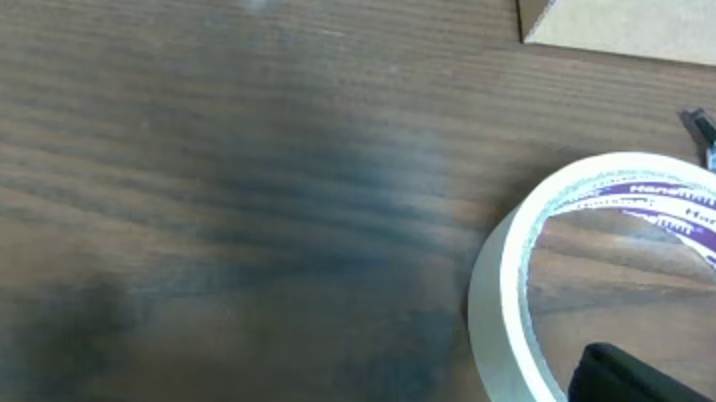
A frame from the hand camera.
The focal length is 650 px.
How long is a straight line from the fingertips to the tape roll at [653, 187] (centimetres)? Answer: Roughly 14.2 centimetres
